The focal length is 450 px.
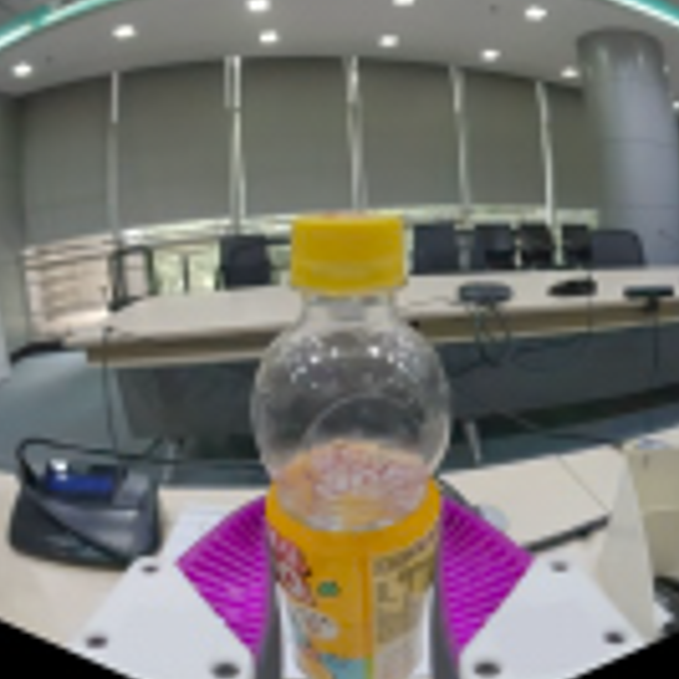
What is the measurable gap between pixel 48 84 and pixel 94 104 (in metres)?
0.678

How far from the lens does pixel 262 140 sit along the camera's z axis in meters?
4.546

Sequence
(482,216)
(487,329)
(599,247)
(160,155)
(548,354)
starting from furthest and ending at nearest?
(482,216) → (160,155) → (599,247) → (548,354) → (487,329)

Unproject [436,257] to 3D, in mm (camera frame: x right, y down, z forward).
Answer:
(1009, -850, 4529)

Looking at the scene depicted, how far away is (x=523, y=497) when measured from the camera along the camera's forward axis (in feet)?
1.457

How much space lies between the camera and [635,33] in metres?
2.723

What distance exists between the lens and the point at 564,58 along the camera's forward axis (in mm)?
3958

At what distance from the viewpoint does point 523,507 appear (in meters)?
0.426

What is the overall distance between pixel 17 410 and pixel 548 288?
3.368 metres

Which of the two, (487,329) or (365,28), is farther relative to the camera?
(365,28)

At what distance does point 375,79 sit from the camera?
4604mm

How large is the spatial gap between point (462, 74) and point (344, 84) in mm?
1566

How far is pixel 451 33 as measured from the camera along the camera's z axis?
3.636 m

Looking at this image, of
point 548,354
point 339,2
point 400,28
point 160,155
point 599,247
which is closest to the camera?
point 548,354

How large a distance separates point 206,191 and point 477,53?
3.489 meters

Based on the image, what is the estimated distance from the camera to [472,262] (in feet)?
16.276

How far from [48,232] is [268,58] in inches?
125.52

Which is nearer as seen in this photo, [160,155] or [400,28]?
[400,28]

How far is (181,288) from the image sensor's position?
4.683 metres

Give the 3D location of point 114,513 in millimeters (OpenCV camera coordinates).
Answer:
(-237, 184, 401)

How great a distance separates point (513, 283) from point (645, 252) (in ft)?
8.573

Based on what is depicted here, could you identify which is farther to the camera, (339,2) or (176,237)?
(176,237)

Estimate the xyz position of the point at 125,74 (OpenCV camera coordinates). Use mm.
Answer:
(-2462, -2971, 3945)
